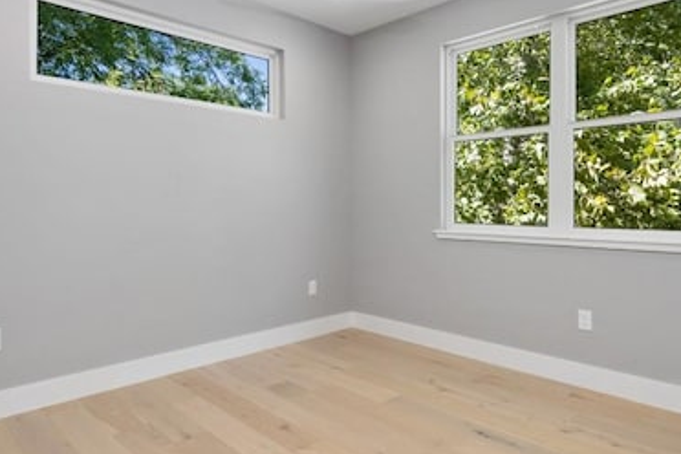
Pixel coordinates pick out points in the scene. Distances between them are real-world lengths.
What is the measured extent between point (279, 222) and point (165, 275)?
3.25ft

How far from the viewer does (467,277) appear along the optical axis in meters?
3.60

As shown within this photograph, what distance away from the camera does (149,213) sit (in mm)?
3133

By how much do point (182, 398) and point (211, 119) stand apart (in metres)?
1.81

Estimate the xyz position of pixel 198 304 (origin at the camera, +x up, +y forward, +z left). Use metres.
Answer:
(-0.52, 3.40, 0.96)

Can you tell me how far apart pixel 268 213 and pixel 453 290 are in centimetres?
150

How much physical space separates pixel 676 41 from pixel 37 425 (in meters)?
3.90

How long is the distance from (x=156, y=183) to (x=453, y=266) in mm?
2145

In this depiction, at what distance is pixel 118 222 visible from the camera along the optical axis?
300 centimetres

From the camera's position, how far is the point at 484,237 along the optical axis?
11.4 ft

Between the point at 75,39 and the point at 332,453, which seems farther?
the point at 75,39

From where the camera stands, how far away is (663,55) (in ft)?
8.94

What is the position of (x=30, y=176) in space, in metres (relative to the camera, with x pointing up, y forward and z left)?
(0.27, 2.65, 1.65)

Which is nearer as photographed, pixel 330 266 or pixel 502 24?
pixel 502 24

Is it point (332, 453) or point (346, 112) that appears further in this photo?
point (346, 112)

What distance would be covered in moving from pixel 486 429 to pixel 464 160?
1.96m

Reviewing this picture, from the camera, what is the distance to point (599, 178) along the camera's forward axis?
2992 millimetres

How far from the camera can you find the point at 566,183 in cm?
312

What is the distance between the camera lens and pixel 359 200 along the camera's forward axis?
173 inches

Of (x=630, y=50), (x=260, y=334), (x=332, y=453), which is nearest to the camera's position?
(x=332, y=453)

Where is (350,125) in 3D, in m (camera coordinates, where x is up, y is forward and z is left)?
(0.91, 4.40, -0.09)

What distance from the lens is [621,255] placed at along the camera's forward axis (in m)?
2.84

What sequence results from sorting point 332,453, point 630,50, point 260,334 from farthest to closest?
point 260,334 > point 630,50 > point 332,453
